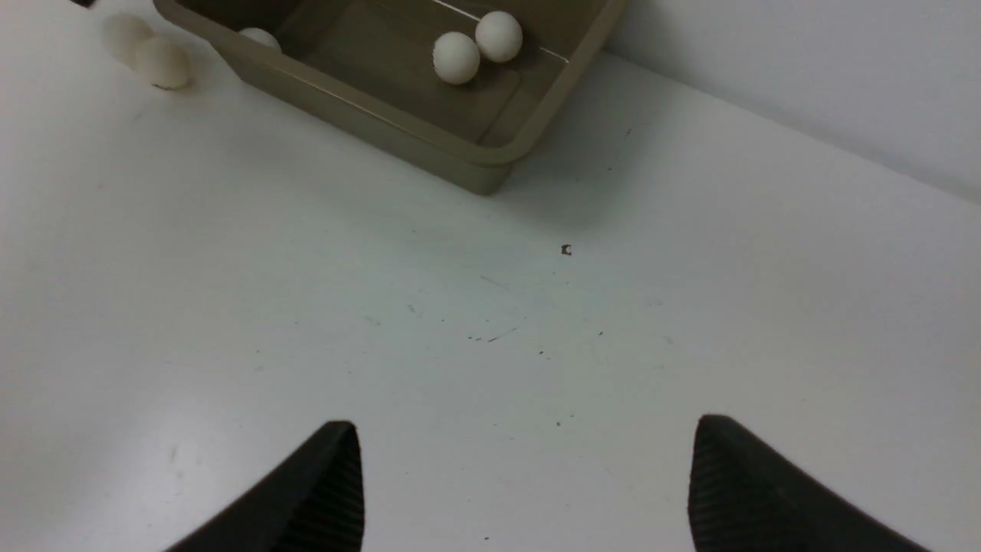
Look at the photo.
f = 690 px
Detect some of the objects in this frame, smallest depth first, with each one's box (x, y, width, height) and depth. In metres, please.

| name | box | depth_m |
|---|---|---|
| white ball | [240, 28, 42, 24] | 0.551 |
| white ball | [135, 37, 56, 53] | 0.558 |
| white ball | [101, 13, 53, 55] | 0.563 |
| white ball | [433, 31, 48, 54] | 0.565 |
| white ball | [475, 11, 48, 52] | 0.580 |
| olive green tray | [154, 0, 473, 194] | 0.595 |

